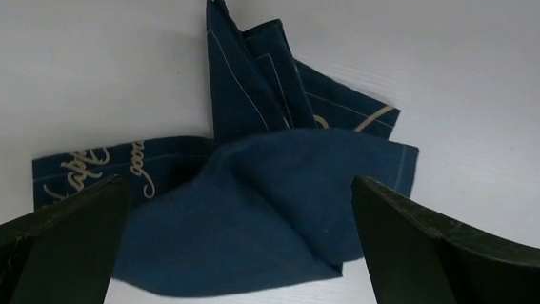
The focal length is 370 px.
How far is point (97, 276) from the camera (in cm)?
12.0
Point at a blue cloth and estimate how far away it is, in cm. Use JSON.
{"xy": [250, 213], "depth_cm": 23.2}
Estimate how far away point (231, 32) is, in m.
0.27
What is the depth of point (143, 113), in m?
0.31
